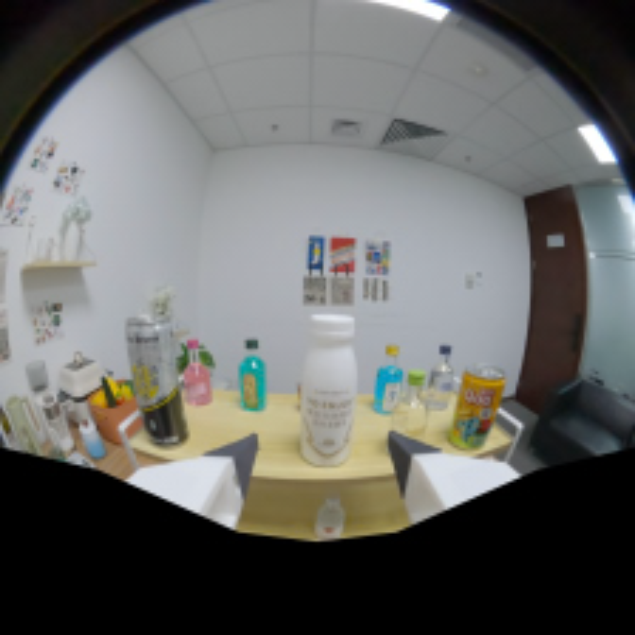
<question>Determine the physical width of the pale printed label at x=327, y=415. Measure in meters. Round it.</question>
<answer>about 0.04 m</answer>
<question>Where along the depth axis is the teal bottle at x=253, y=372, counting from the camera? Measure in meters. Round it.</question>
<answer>about 0.32 m</answer>
